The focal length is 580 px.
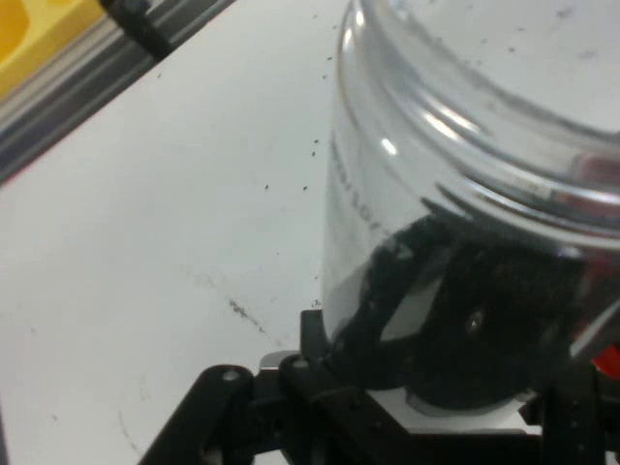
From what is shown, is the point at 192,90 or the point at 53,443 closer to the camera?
the point at 53,443

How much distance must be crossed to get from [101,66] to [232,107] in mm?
252

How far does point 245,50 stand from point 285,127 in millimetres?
97

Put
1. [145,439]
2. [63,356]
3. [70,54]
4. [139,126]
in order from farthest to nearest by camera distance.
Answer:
[70,54], [139,126], [63,356], [145,439]

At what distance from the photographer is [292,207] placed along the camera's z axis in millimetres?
435

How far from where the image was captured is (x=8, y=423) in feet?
1.52

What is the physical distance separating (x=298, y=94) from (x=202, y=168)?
9.9 cm

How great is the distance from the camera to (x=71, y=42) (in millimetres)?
675

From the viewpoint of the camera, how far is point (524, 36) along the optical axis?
410 millimetres

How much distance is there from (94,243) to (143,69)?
0.26 metres

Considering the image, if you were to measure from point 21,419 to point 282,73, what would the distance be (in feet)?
1.13

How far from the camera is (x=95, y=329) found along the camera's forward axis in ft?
1.52

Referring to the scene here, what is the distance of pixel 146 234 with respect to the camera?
48.0 cm

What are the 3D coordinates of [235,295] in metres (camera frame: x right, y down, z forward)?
(-0.054, 0.047, 0.425)

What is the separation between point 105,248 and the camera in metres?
0.49

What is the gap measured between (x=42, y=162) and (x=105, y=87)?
0.512 ft

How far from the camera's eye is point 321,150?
44.3cm

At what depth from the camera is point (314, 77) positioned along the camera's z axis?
0.47 metres

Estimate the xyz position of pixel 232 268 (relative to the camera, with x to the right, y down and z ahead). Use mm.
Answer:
(-58, 27, 436)

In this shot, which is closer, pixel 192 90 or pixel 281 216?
pixel 281 216

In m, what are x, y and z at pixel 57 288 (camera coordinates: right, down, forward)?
(-0.212, 0.047, 0.496)

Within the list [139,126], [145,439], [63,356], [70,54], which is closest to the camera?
[145,439]

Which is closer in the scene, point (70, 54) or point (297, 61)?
point (297, 61)
